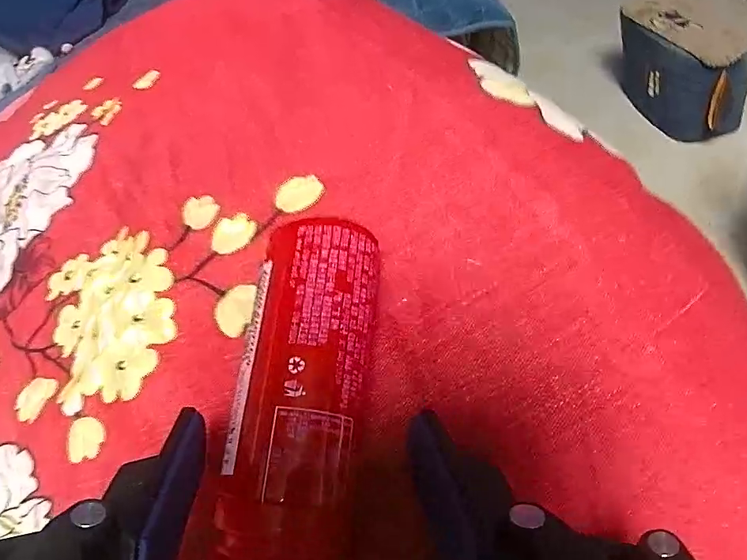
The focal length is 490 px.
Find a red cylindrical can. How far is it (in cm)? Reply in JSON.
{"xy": [311, 352], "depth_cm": 11.2}
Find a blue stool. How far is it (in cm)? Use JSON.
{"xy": [688, 74], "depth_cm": 66.3}
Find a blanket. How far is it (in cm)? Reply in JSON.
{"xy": [510, 273], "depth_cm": 12.7}
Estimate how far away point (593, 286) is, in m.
0.115
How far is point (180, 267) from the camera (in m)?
0.173
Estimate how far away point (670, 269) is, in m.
0.110
